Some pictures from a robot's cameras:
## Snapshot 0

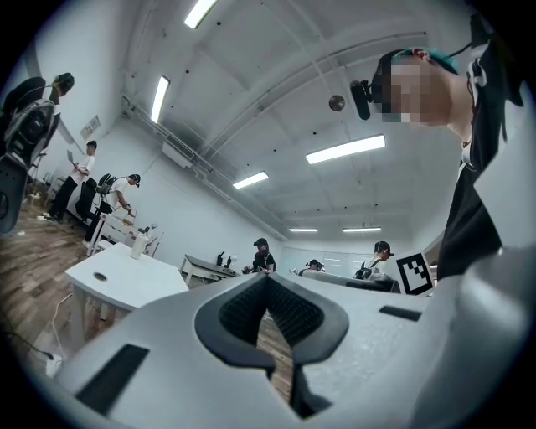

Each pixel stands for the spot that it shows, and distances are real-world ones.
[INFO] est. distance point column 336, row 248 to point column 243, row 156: 4.96 m
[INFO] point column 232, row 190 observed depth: 4.64 m
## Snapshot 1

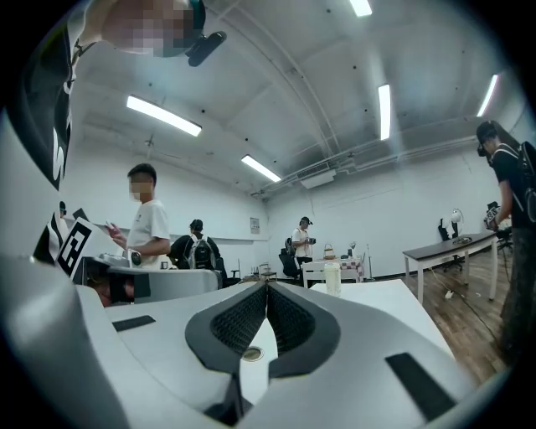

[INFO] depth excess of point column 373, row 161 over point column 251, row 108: 0.45 m
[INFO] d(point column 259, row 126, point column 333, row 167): 2.13 m
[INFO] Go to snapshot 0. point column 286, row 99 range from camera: 1.81 m
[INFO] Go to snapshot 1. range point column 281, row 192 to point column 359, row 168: 2.70 m
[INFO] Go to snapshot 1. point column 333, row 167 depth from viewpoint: 3.02 m
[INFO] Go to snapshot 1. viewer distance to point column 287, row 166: 3.53 m
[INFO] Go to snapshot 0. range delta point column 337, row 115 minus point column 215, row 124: -0.71 m
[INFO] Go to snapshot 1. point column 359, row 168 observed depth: 2.68 m
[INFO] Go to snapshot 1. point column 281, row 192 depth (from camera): 4.65 m
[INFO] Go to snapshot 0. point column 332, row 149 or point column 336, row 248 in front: point column 332, row 149
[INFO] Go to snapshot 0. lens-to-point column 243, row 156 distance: 3.43 m
